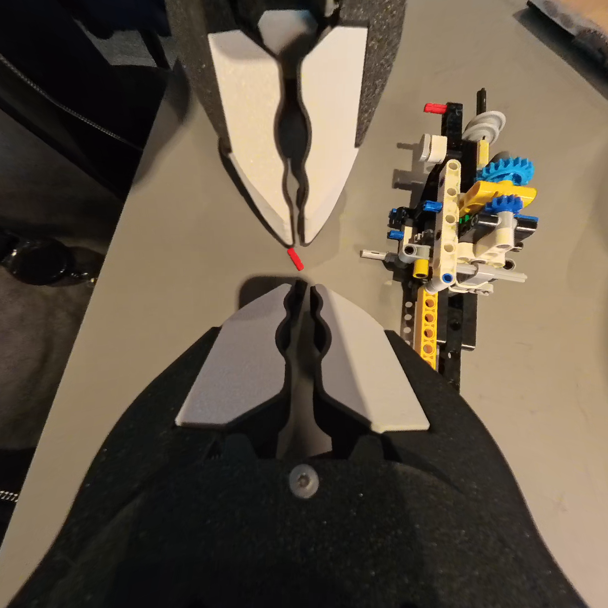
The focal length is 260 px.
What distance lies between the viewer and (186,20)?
0.320 ft

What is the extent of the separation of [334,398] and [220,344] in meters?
0.042

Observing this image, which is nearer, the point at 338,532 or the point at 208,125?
the point at 338,532

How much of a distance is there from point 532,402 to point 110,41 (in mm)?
1733

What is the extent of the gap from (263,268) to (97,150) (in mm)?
176

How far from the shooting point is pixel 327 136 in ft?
0.391

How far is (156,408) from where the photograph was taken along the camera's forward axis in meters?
0.066

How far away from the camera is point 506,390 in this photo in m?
0.147

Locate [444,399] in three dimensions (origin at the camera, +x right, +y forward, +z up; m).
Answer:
(0.039, 0.071, -0.027)

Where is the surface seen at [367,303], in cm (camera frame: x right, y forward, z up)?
(3.9, 15.8, 0.0)

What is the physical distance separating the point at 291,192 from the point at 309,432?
6.06 inches

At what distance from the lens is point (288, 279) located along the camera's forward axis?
0.162 metres

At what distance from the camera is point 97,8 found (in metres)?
0.195

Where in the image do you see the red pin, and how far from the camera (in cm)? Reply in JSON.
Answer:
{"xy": [295, 260], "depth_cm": 16.0}

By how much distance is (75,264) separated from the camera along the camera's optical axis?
172mm

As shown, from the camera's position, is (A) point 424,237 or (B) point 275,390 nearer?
(B) point 275,390

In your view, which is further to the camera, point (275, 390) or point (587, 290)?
point (587, 290)

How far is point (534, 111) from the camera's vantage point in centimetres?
19.2
